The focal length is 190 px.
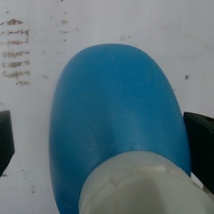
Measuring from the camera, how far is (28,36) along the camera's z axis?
20.1cm

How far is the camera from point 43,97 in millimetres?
215

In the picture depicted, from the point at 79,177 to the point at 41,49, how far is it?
0.617 feet

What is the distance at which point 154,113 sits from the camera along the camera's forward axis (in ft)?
0.21

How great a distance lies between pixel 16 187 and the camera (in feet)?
0.75

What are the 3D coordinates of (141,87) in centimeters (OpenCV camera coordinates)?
(1.1, -0.6, 6.6)

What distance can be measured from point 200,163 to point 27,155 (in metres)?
0.19

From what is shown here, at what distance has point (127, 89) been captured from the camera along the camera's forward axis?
6.4 cm

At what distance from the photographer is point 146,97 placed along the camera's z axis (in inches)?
2.55

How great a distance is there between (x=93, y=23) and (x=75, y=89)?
16.8 centimetres

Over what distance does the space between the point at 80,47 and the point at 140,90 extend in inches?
6.52

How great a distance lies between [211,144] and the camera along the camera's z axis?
0.274 feet

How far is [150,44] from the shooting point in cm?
22.8

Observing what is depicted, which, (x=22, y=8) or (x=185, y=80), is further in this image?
(x=185, y=80)

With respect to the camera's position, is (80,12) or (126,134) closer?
(126,134)

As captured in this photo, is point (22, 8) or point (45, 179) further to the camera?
point (45, 179)

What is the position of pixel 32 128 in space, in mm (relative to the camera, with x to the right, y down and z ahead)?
(-88, 26, 219)
